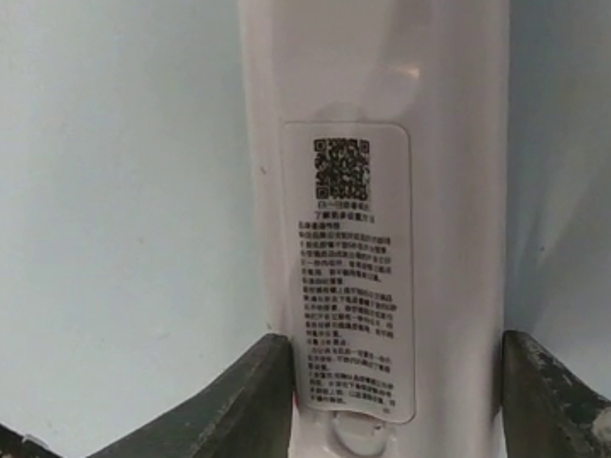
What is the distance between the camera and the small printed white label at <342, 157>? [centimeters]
12.5 cm
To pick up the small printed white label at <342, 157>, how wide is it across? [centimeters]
2.2 cm
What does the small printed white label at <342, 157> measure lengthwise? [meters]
0.053 m
